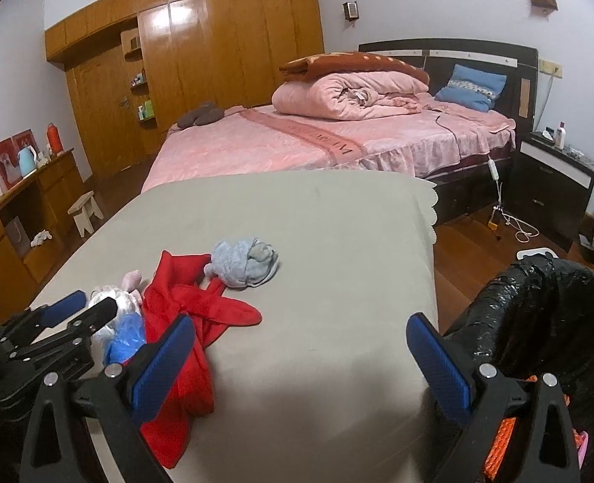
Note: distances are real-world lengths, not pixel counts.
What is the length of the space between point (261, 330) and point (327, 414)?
89mm

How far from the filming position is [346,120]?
3.363 feet

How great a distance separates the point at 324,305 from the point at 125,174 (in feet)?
11.852

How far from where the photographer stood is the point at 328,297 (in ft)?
0.738

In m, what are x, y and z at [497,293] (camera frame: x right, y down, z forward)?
(0.155, 0.039, 0.153)

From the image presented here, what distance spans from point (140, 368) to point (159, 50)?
3.407 metres

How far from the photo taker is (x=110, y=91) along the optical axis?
236.1 centimetres

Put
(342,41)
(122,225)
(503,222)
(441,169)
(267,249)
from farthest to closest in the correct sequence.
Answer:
1. (342,41)
2. (503,222)
3. (441,169)
4. (122,225)
5. (267,249)

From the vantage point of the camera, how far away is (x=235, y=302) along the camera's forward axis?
0.211 meters

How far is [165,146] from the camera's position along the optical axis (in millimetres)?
1258

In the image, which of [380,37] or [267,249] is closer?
[267,249]

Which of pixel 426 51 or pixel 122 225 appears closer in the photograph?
pixel 122 225

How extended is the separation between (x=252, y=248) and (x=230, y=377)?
0.116m

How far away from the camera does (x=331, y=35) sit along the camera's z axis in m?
2.502

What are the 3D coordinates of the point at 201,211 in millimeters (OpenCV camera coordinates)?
(-151, -48, 387)

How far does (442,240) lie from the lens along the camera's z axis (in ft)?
3.338

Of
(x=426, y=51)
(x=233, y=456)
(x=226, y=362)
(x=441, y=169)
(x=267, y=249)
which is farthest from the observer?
(x=426, y=51)

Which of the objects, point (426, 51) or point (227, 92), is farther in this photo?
point (227, 92)

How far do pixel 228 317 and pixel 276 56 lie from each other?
343.3 centimetres

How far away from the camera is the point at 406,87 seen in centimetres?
106.0

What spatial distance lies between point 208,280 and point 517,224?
1.490 metres

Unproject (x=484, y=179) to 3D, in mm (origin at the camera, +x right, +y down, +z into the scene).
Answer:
(958, -321, 1044)

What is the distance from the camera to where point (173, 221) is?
37.5cm
